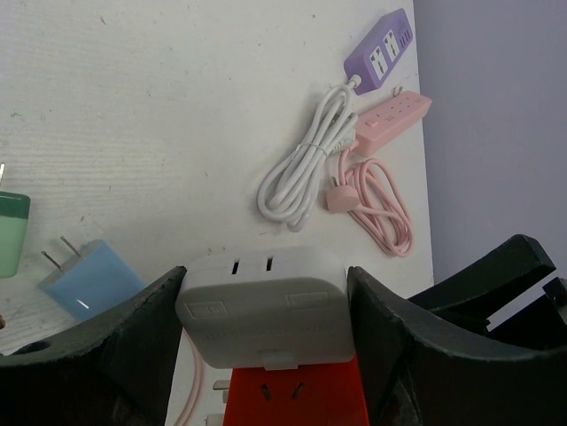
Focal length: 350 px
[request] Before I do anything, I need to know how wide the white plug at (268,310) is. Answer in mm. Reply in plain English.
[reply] The physical width of the white plug at (268,310) comes out to 62 millimetres.
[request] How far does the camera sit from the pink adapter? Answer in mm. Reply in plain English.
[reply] Looking through the camera, the pink adapter is about 412 millimetres away.
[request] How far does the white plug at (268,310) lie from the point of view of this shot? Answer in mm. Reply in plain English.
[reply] The distance between the lens and the white plug at (268,310) is 123 millimetres.
